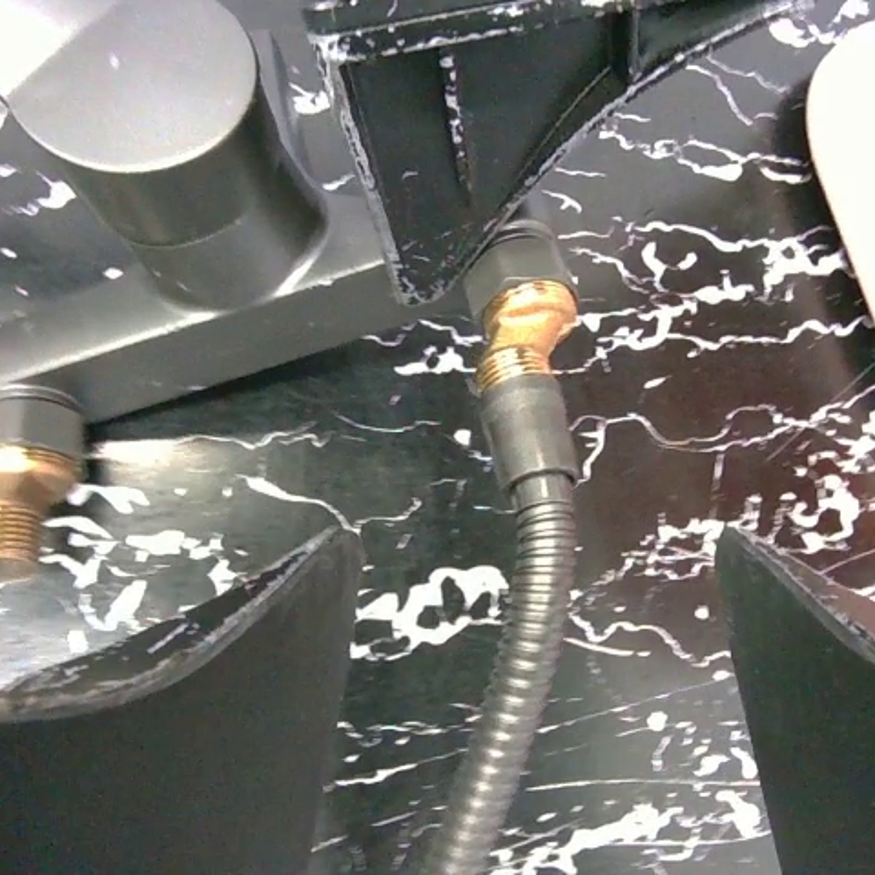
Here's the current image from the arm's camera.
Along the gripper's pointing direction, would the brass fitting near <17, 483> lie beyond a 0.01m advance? yep
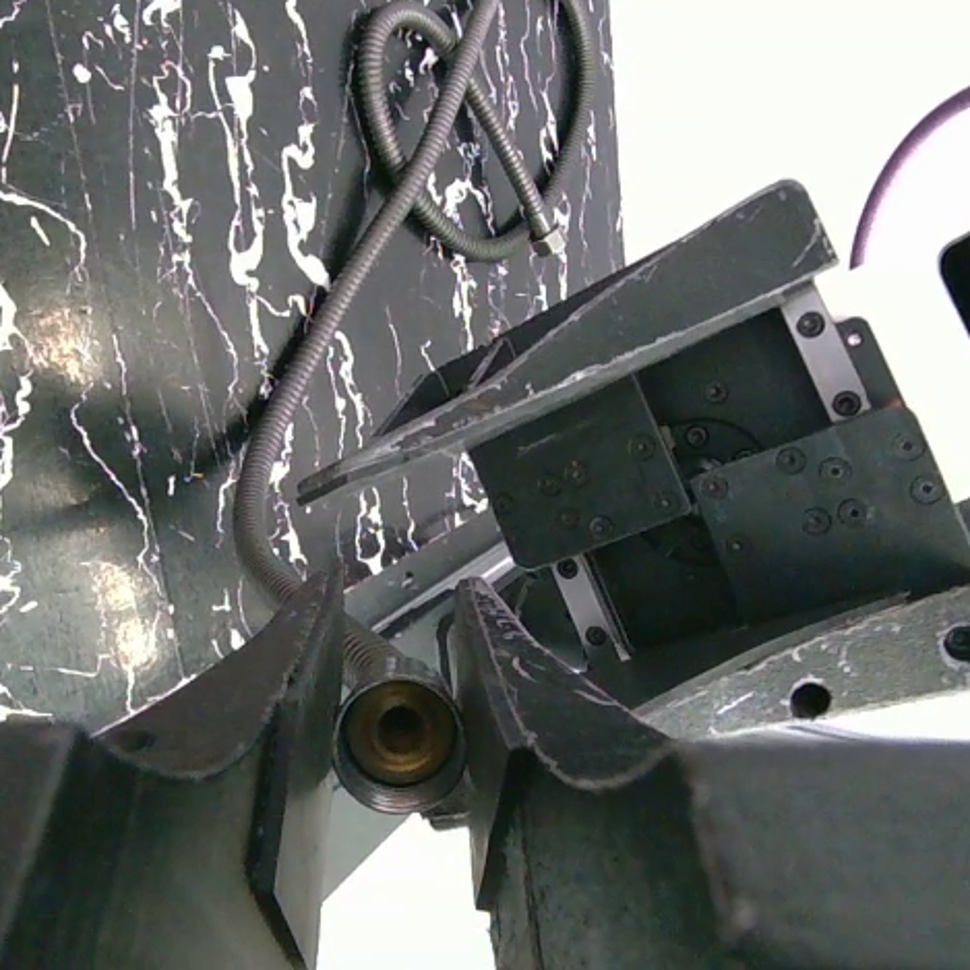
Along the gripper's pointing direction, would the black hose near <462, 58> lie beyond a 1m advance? nope
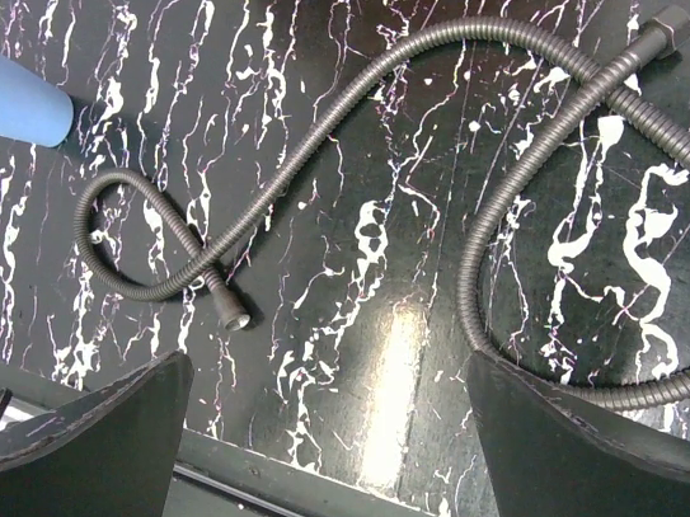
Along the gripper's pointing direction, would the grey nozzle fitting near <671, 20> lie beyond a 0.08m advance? yep
